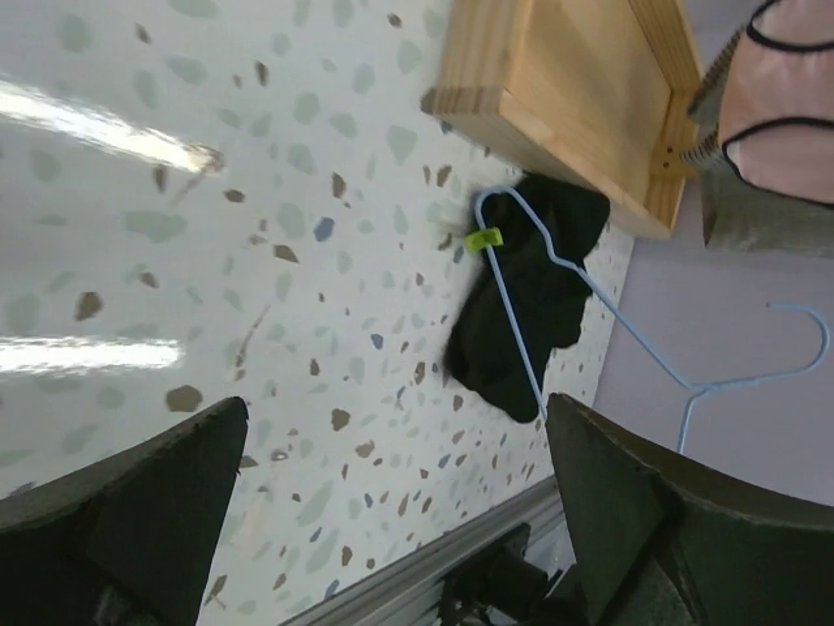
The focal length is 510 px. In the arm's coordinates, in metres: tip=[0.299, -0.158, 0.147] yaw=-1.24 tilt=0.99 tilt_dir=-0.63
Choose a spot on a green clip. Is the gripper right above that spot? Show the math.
Green clip: at (485, 238)
Where the gripper would land: (166, 305)
Offset right in the picture ≈ 0.243 m
Offset up in the picture ≈ -0.002 m
Picture right, in the arm's axes = (cos(yaw), sin(yaw)) = (cos(-1.24), sin(-1.24)) = (0.325, -0.946)
Picture up, in the arm's axes = (-sin(yaw), cos(yaw)) = (0.946, 0.325)
Move = offset right × picture right + offset up × picture up = 0.243 × (0.325, -0.946) + (-0.002) × (0.946, 0.325) = (0.077, -0.231) m
New position = tip + move = (0.299, -0.158) + (0.077, -0.231) = (0.376, -0.389) m
Distance to move = √(0.077² + (-0.231)²) = 0.243 m
Lined up (within 0.02 m)? 0.243 ≥ 0.02, so no
